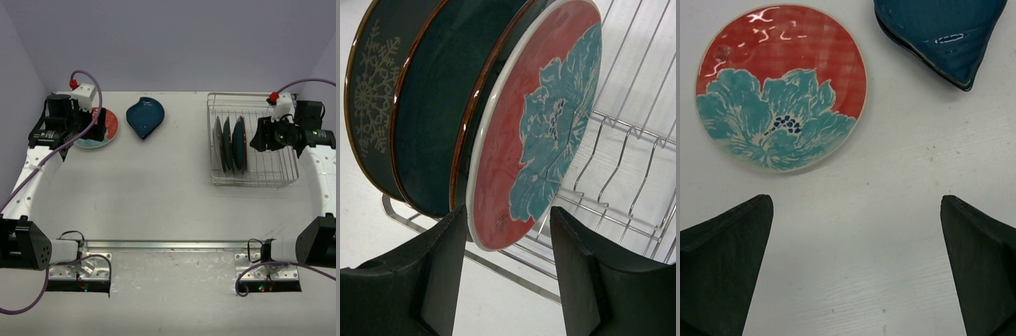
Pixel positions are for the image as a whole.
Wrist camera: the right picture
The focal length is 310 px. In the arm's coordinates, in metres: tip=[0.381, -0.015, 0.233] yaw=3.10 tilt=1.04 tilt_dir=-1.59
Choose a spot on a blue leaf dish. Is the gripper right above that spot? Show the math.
Blue leaf dish: at (944, 22)
Where the gripper would land: (871, 209)
Error right in the picture ≈ 0.089 m
Error up in the picture ≈ 0.220 m
Picture right, in the arm's axes = (cos(yaw), sin(yaw)) = (cos(3.10), sin(3.10)) = (-0.999, 0.042)
Picture up, in the arm's axes = (-sin(yaw), cos(yaw)) = (-0.042, -0.999)
Move = error right · picture right + error up · picture up = 0.089 · (-0.999, 0.042) + 0.220 · (-0.042, -0.999) = (-0.098, -0.216) m
Goal = tip + move = (0.381, -0.015) + (-0.098, -0.216) = (0.283, -0.231) m
Distance to move = √((-0.098)² + (-0.216)²) = 0.237 m
Lined up (within 0.02 m)? 0.237 ≥ 0.02, so no
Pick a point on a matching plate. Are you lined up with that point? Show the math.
Matching plate: at (781, 87)
Where the gripper would land: (871, 209)
Error right in the picture ≈ -0.113 m
Error up in the picture ≈ 0.153 m
Picture right, in the arm's axes = (cos(yaw), sin(yaw)) = (cos(3.10), sin(3.10)) = (-0.999, 0.042)
Picture up, in the arm's axes = (-sin(yaw), cos(yaw)) = (-0.042, -0.999)
Move = error right · picture right + error up · picture up = -0.113 · (-0.999, 0.042) + 0.153 · (-0.042, -0.999) = (0.106, -0.158) m
Goal = tip + move = (0.381, -0.015) + (0.106, -0.158) = (0.487, -0.173) m
Distance to move = √(0.106² + (-0.158)²) = 0.190 m
Lined up (within 0.02 m)? 0.190 ≥ 0.02, so no
